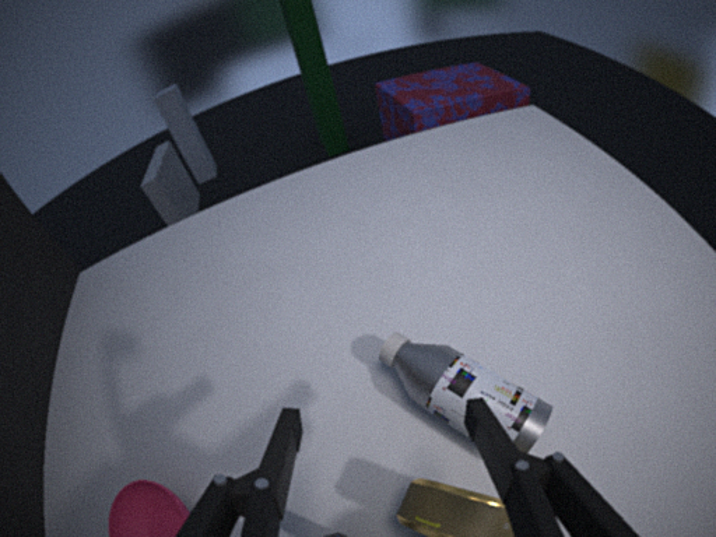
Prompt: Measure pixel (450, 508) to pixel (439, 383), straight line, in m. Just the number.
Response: 0.10

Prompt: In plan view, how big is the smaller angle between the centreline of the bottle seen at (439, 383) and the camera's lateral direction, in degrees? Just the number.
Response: 41

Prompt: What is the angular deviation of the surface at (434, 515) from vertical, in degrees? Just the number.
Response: 63

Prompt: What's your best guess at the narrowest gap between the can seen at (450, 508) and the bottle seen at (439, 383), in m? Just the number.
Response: 0.03

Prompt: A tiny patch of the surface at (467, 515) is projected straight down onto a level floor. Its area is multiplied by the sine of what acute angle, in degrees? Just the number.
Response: 90

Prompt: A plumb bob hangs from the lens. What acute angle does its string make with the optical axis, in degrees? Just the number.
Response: 41

